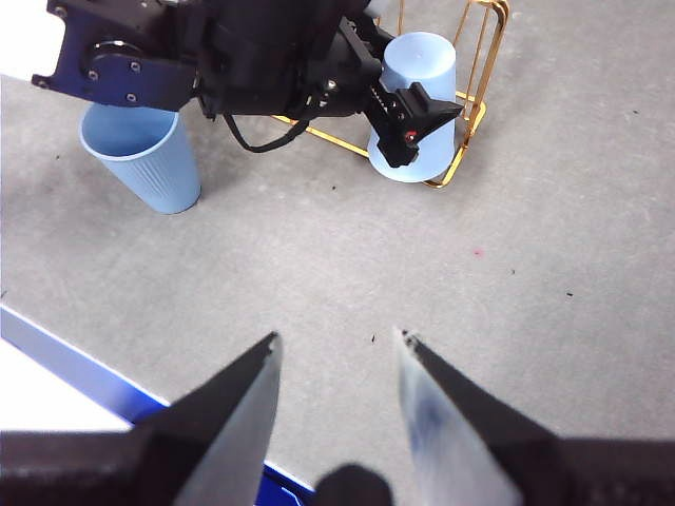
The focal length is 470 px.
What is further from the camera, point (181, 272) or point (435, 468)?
point (181, 272)

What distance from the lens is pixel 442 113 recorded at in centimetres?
34.0

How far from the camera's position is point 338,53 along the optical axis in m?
0.307

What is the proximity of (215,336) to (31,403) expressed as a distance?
0.529ft

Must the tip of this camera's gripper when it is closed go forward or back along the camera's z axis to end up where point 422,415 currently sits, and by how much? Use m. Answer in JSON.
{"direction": "back", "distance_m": 0.026}

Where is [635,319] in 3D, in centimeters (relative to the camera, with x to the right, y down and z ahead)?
(25.9, 6.1, 42.8)

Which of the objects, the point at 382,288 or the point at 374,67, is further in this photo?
the point at 382,288

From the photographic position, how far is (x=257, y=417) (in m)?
0.104

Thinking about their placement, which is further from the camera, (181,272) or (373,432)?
(181,272)

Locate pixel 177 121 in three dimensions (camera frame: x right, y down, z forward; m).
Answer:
(-0.140, -0.108, 0.397)

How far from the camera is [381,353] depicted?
41.9cm

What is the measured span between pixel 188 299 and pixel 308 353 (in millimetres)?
123

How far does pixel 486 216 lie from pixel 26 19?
0.393 meters

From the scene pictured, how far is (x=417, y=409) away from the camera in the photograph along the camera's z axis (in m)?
0.111

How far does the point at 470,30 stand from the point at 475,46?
1.17 inches

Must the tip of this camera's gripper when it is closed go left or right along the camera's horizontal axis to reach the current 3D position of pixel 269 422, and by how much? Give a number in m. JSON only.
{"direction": "left", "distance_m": 0.018}

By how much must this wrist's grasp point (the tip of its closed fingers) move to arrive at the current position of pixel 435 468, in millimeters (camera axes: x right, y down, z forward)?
(19, 20, -33)

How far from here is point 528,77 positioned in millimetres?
555

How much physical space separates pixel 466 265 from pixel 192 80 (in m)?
0.290

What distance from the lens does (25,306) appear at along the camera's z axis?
0.436m

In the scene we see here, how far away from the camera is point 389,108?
33.8 cm

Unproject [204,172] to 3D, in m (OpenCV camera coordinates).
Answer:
(-0.150, -0.084, 0.503)

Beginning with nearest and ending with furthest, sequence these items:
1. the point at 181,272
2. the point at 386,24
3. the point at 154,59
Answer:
the point at 154,59 → the point at 181,272 → the point at 386,24

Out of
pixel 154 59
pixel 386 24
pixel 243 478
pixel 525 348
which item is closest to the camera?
pixel 243 478

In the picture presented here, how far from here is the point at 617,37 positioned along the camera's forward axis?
0.581 m

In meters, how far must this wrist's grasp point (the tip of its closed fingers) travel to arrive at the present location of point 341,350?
0.293

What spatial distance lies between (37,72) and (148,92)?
0.183 ft
